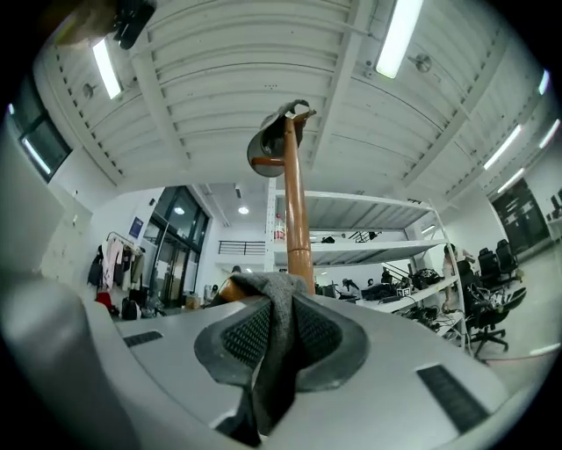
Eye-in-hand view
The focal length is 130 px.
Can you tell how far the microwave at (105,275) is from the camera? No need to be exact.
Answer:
I can't find the microwave in this picture.
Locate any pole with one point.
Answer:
(297,220)
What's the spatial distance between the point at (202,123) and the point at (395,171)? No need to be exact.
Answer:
The vector from the point at (202,123) to the point at (395,171) has a length of 3.1 m.
